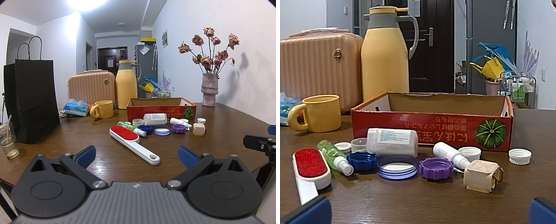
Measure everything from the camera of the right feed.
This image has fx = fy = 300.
* **the surface at [483, 179] camera distance:** 41.3 cm
* **the surface at [459, 194] z-depth:** 41.7 cm
* **the wooden cube located at [482, 176] camera distance:** 41.3 cm
* **foreground pick, the surface at [349, 27] vs the red cardboard box located at [430, 129]:** the red cardboard box located at [430, 129]
